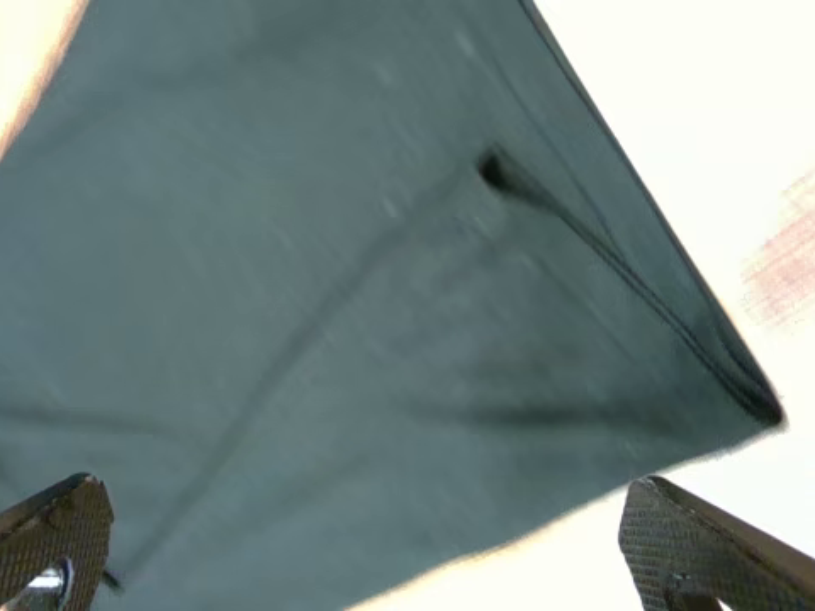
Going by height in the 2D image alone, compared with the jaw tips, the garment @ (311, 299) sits higher.
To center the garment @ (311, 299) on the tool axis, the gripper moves 27 mm left and 38 mm down.
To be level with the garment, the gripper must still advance 172 mm.
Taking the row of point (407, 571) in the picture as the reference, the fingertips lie above it.
